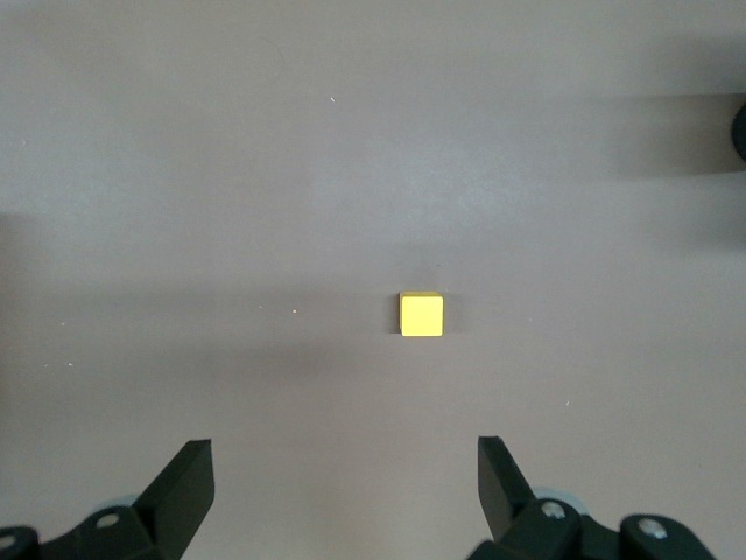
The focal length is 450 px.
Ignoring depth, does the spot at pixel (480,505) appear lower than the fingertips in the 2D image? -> yes
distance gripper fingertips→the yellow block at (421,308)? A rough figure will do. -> 15 inches
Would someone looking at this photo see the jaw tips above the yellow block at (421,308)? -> no
